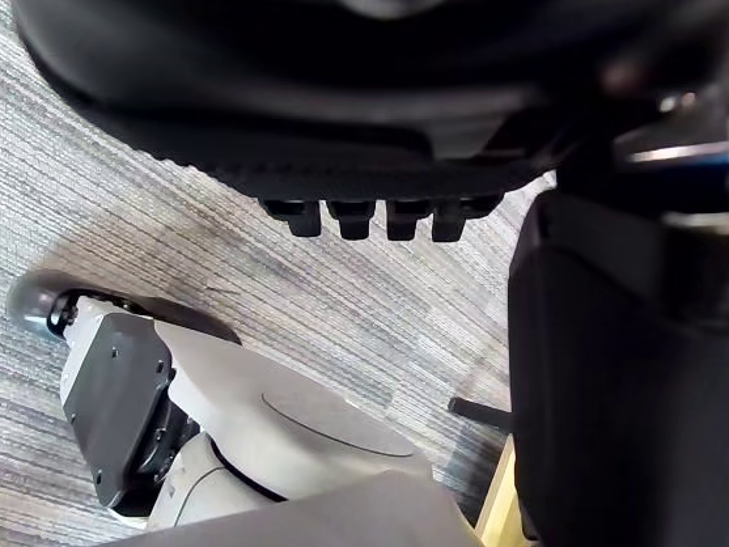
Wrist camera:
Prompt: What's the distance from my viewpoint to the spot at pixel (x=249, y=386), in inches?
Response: ~6.0 in

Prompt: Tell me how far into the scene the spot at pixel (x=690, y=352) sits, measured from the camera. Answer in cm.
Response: ~4.8 cm

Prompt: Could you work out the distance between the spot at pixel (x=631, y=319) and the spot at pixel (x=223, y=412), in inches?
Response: ~4.9 in

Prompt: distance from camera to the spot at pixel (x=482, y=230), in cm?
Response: ~59.6 cm

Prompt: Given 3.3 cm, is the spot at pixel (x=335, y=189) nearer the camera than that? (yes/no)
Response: No

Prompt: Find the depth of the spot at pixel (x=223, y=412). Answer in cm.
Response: ~13.5 cm

